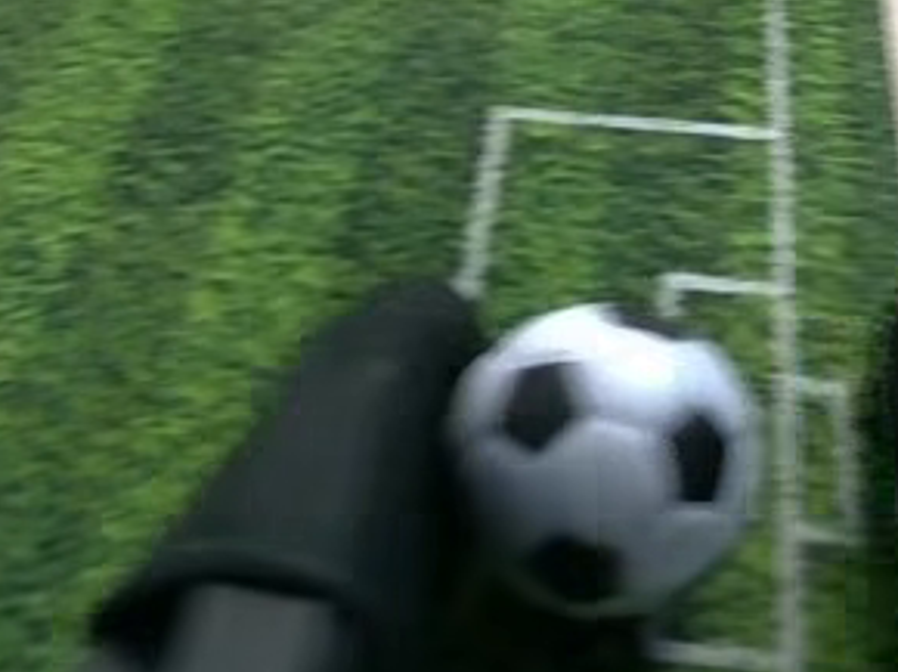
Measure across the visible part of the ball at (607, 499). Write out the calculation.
True size ≈ 2.4 cm
Edge pixels: (597, 303), (614, 616)
Size in the image = sqrt((614 - 597)^2 + (616 - 303)^2) = 313 px
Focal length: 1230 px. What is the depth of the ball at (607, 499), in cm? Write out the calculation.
Distance from the camera = focal length * true size / size in the image = 1230 * 2.4 / 313 = 9.4 cm
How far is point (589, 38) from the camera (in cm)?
14.0
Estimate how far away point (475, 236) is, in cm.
12.1
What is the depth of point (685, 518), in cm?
8.8
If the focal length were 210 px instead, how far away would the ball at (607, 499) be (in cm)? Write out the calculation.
Distance from the camera = focal length * true size / size in the image = 210 * 2.4 / 313 = 1.6 cm
